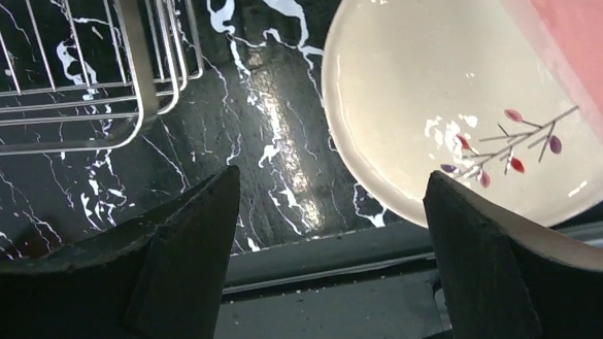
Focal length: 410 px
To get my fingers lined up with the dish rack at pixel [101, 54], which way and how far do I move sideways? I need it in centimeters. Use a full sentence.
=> Relative to the jaws, the side-to-side position of the dish rack at pixel [101, 54] is 17.2 cm left.
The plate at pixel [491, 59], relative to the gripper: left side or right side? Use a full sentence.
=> The lateral correction needed for the plate is to the right.
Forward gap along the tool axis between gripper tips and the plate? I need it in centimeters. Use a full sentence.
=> The remaining forward travel before the fingers are even with the plate is 11.4 cm.
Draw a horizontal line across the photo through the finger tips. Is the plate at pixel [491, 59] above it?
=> Yes.
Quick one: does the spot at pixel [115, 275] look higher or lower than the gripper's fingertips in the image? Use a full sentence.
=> The spot at pixel [115, 275] is lower in the image.
